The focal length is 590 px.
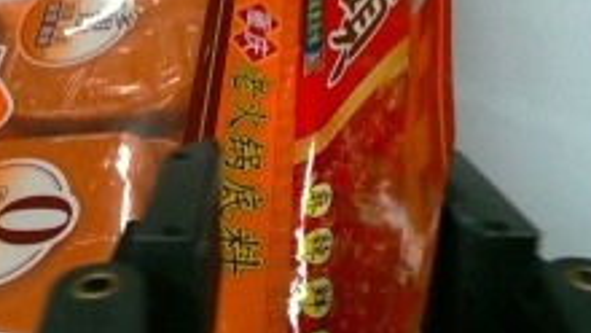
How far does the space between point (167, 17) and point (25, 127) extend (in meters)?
0.05

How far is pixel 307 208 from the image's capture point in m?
0.13

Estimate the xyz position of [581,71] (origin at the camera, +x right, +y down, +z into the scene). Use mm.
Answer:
(74, -25, 156)

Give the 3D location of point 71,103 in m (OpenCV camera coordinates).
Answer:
(-0.059, -0.017, 0.149)

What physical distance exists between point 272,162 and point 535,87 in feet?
0.24

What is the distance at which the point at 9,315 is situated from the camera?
11.5 centimetres

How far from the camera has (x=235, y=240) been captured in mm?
127

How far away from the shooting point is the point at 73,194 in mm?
130

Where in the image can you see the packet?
(334,157)

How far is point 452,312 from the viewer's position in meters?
0.07

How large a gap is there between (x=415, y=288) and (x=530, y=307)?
0.62 inches

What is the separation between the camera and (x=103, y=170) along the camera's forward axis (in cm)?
13.4

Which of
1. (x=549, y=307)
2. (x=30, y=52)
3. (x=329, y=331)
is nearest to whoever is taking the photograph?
(x=549, y=307)

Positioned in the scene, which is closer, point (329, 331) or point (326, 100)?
point (329, 331)

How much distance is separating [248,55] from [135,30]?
3.4 cm

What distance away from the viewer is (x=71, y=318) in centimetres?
6.0

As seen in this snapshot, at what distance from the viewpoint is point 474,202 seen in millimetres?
77

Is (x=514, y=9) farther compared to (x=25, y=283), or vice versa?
(x=514, y=9)
